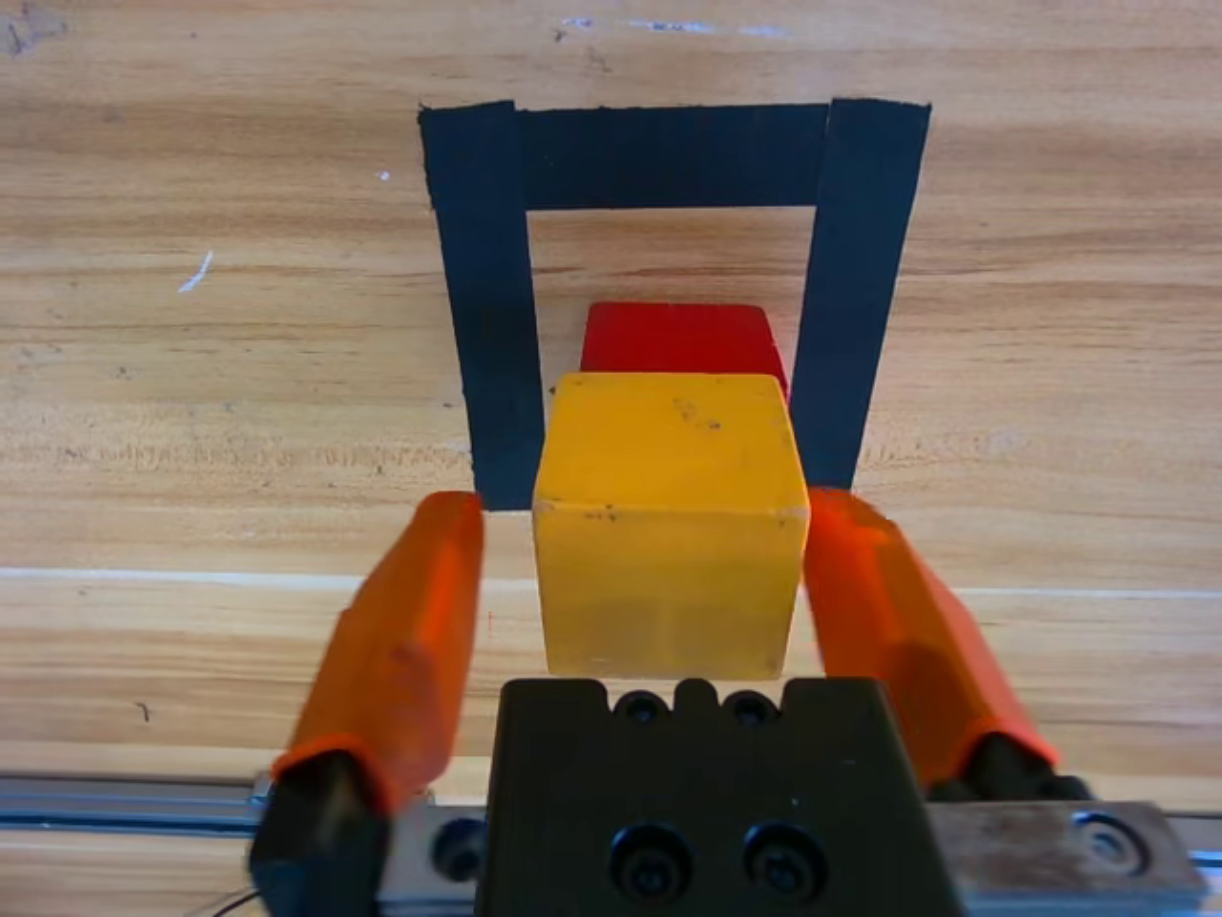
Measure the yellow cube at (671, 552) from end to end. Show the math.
Real size ≈ 5.5 cm
Opposite edges: (671, 373), (671, 677)
Size in the image = 677 − 373 = 304 px
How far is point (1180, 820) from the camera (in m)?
0.280
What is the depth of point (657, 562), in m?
0.120
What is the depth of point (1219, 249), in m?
0.160
